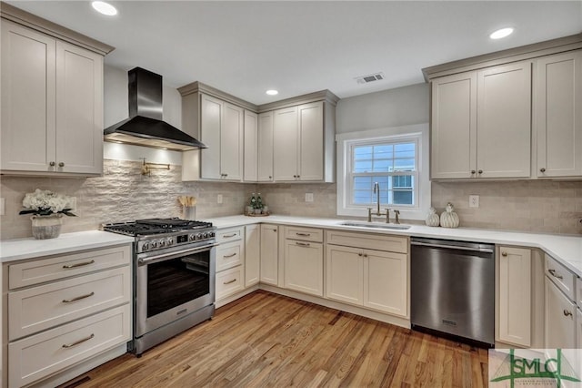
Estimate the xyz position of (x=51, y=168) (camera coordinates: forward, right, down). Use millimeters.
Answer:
(2059, -1780, -192)

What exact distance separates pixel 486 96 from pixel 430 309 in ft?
6.42

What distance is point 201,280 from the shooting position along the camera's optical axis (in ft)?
8.98

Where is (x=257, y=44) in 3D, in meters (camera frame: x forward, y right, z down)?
(2.27, -0.27, -1.22)

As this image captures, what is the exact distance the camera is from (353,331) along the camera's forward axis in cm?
259

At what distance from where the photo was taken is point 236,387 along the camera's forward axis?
1.83 metres

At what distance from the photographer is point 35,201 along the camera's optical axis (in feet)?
6.70

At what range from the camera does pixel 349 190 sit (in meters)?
3.62

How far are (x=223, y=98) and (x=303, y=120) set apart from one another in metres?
1.04

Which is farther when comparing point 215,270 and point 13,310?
point 215,270

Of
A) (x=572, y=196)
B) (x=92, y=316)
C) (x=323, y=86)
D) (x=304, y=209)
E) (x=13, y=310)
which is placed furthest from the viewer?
(x=304, y=209)

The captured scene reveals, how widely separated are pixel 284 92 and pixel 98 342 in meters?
3.02

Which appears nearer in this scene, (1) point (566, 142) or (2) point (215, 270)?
(1) point (566, 142)

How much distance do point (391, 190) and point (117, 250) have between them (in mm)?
2858

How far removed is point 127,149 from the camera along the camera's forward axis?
9.16ft

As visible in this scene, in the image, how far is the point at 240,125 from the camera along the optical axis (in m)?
3.71

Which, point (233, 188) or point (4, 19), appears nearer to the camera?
point (4, 19)

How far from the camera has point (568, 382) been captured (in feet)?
5.09

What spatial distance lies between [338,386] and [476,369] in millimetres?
1035

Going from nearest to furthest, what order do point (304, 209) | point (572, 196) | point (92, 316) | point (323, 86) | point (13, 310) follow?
1. point (13, 310)
2. point (92, 316)
3. point (572, 196)
4. point (323, 86)
5. point (304, 209)

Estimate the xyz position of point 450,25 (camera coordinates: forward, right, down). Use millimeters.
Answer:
(1998, 1150, -1209)

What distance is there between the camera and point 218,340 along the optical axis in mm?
2408

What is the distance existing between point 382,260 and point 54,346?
259 centimetres
